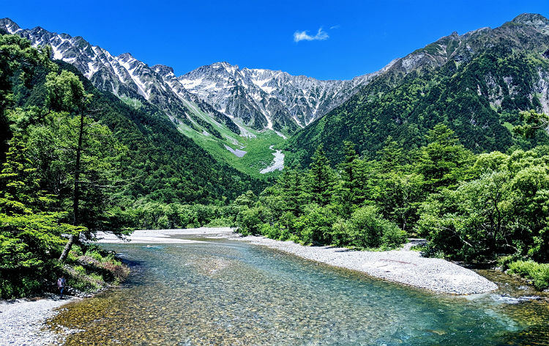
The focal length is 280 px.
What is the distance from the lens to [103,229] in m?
22.9

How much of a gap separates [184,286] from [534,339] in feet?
64.7

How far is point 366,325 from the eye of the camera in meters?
13.4

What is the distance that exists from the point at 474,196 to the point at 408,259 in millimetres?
8555

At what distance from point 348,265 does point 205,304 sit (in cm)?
1735

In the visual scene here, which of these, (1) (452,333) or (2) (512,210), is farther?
(2) (512,210)

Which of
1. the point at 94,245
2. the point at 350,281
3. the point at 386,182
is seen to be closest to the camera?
the point at 350,281

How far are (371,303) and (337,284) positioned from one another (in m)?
4.76

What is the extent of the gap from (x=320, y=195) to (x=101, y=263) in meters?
40.0

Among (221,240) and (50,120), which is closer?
(50,120)

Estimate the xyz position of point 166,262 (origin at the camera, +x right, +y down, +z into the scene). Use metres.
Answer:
(-12.17, 10.02, 31.47)

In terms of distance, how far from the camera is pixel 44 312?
1359 cm

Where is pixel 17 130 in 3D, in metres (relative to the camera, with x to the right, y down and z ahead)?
(-20.95, -3.49, 22.73)

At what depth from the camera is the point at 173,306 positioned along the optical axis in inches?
623

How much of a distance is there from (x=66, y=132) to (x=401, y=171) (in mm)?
48084

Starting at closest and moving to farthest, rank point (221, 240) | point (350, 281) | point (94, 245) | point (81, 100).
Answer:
1. point (81, 100)
2. point (350, 281)
3. point (94, 245)
4. point (221, 240)

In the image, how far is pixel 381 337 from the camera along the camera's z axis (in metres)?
12.1

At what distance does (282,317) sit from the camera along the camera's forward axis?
14578 mm

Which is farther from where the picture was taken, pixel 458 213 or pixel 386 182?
pixel 386 182

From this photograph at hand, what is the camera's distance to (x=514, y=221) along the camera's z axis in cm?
2481

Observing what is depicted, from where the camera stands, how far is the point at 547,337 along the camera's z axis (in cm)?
1130

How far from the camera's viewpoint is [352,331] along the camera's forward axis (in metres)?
12.7

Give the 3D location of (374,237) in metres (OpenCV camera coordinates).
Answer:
(13.31, 8.63, 37.19)
